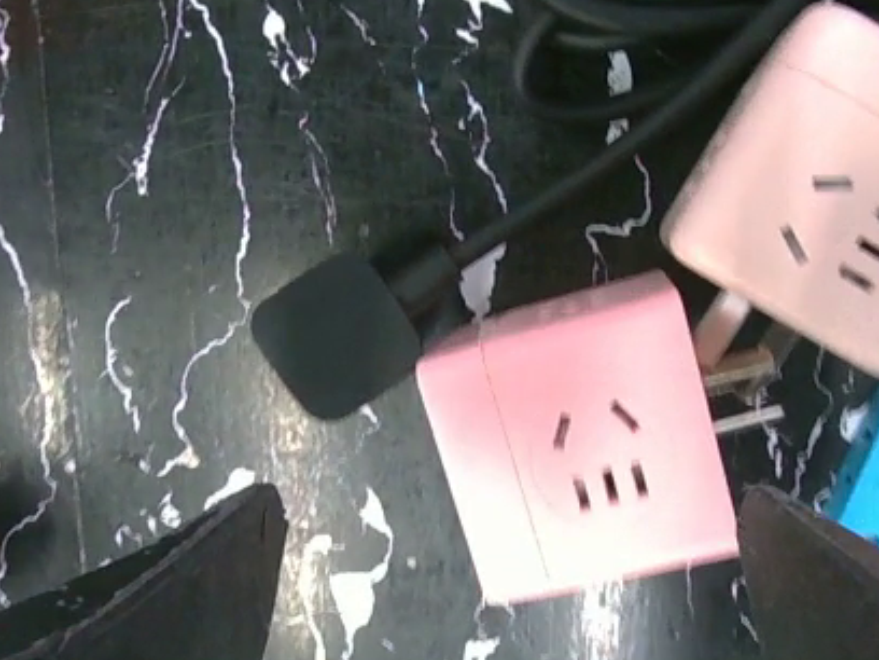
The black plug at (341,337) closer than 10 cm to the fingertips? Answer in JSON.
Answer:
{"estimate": true}
